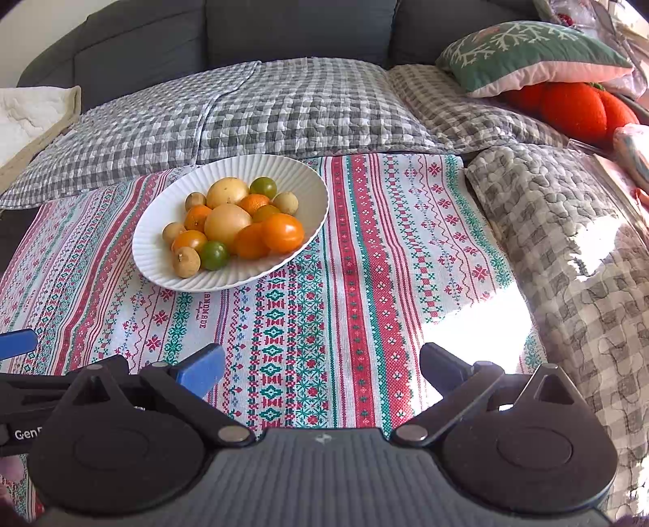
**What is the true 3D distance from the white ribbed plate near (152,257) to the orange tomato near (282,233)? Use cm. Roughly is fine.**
14 centimeters.

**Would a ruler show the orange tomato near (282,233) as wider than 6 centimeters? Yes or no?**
No.

